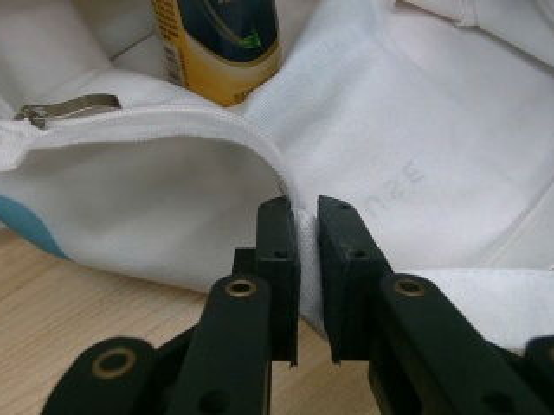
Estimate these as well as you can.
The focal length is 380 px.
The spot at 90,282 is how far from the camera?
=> ~0.152 m
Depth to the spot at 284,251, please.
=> ~0.079 m
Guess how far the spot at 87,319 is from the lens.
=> ~0.145 m
